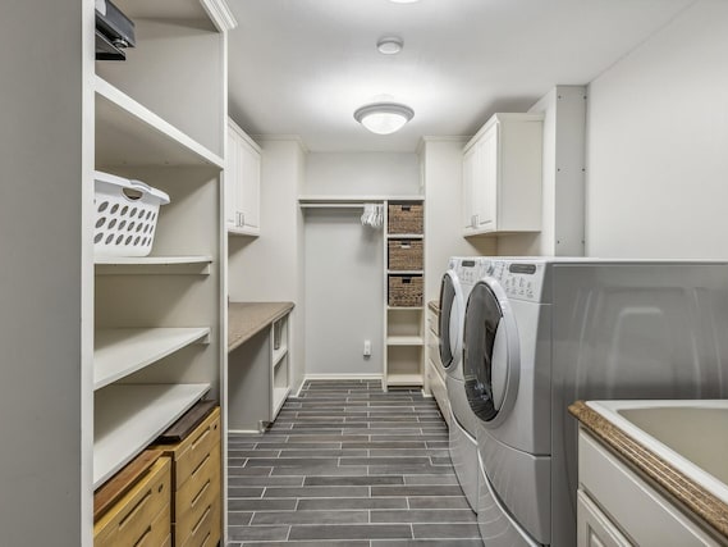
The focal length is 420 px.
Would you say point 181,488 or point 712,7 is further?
point 712,7

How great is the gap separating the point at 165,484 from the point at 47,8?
4.02ft

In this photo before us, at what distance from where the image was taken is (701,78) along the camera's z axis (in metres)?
1.71

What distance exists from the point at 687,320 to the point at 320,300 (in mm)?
3306

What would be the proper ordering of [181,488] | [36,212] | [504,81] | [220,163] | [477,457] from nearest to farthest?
[36,212] → [181,488] → [220,163] → [477,457] → [504,81]

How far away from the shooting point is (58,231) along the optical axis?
0.85 m

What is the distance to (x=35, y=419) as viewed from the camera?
0.85m

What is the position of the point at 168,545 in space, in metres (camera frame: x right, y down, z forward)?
(-0.60, 0.83, 1.28)

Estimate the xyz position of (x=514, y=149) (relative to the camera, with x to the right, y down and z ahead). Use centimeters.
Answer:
(106, -87, 288)

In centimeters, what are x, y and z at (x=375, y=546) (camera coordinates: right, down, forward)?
(5, 119, 182)

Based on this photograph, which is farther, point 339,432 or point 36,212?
point 339,432

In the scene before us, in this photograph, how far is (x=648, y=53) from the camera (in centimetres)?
203

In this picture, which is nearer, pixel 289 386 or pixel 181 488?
pixel 181 488

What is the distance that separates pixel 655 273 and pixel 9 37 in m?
1.79

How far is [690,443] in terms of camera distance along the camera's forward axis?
116 centimetres

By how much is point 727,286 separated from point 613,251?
1034 millimetres

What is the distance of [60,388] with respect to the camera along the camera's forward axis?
86 cm

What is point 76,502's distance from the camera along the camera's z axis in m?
0.86

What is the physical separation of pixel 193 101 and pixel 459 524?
2.18 meters

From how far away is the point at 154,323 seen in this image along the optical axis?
1.66 m

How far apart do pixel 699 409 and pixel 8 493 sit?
1.69 meters

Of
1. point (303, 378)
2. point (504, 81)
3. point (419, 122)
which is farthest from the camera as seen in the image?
point (303, 378)

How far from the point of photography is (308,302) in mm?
4268
